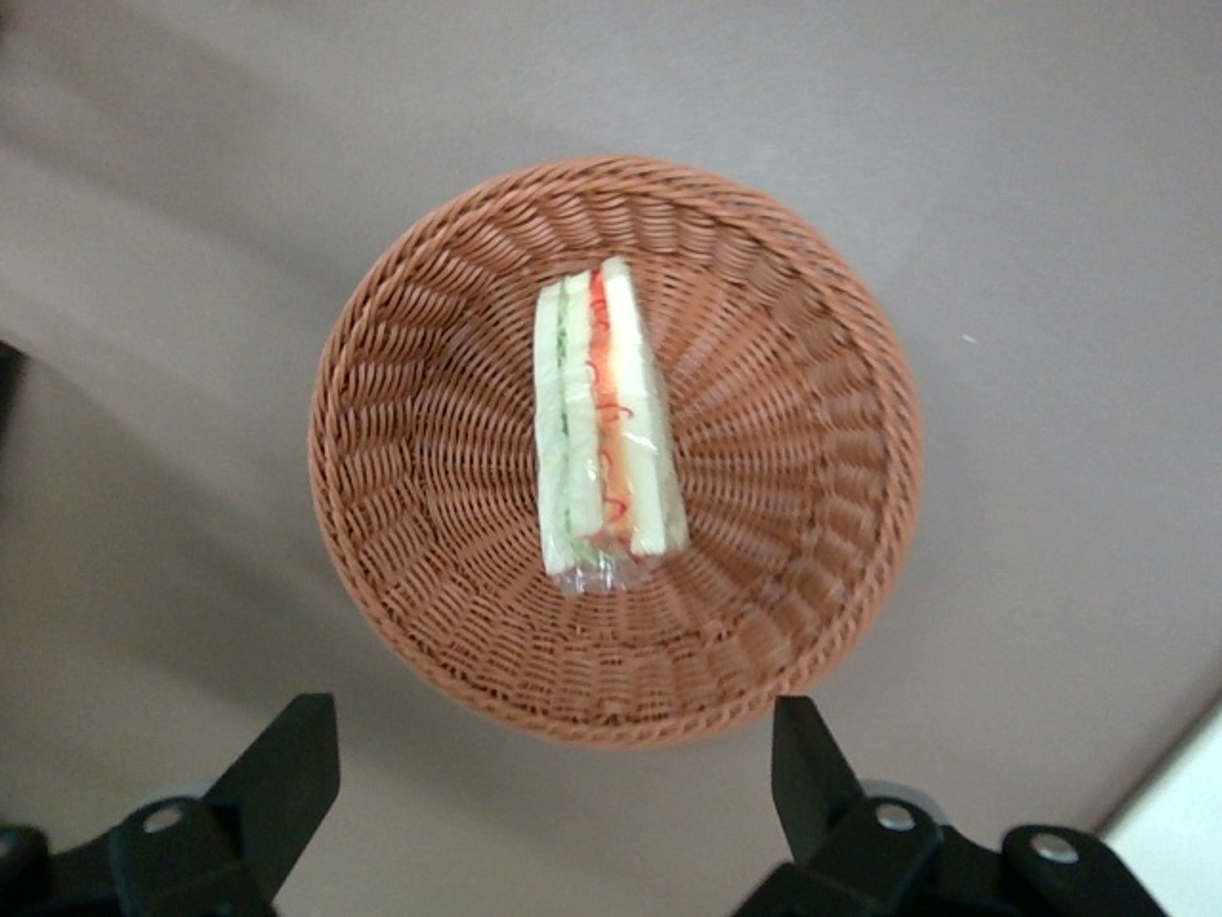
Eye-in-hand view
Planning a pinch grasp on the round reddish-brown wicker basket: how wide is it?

About 28.7 centimetres.

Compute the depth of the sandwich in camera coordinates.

About 30.3 centimetres.

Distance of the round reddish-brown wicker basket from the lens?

About 39.3 centimetres.

